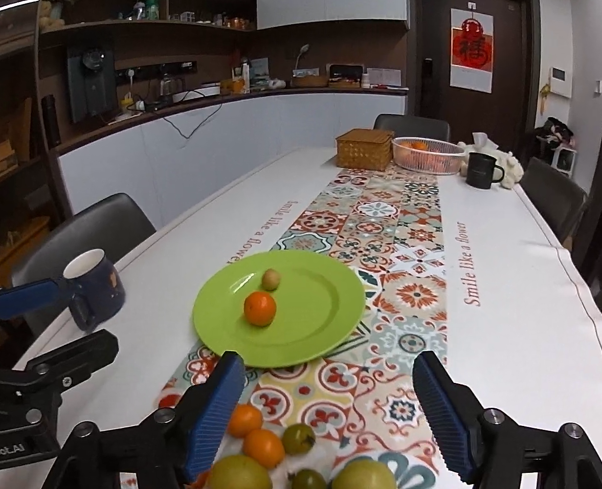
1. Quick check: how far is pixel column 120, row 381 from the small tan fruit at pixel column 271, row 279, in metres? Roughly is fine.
0.24 m.
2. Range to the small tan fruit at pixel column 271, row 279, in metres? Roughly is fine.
0.40 m.
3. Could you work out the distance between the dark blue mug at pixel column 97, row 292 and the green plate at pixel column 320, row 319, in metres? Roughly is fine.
0.32 m.
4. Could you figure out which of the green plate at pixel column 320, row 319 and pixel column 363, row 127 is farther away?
Pixel column 363, row 127.
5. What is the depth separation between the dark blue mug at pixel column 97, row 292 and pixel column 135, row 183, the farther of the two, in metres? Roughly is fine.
0.71 m.
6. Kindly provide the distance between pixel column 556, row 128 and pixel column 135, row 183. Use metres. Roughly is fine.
2.45 m.
